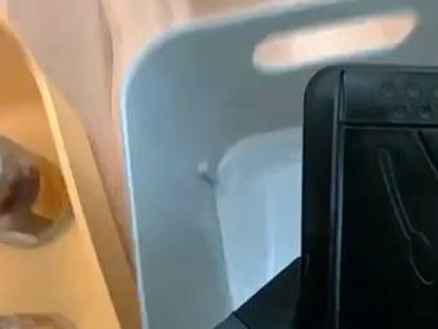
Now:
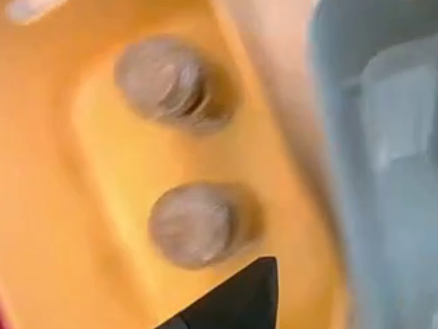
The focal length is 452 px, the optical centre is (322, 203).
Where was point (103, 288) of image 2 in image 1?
out of view
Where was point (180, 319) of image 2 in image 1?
on the gripper
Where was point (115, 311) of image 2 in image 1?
out of view
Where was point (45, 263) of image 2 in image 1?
out of view
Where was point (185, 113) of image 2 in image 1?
out of view
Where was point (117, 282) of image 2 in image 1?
out of view
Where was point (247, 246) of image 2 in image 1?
out of view
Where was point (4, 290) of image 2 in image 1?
out of view
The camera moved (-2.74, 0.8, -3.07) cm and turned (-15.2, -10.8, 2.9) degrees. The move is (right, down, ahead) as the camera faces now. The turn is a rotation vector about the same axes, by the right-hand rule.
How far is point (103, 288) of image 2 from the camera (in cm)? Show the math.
In image 1: out of view, so can't triangulate
Depth ≈ 24.6 cm
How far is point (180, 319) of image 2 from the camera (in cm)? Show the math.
In image 1: it moves with the camera, so can't triangulate
Depth ≈ 7.2 cm
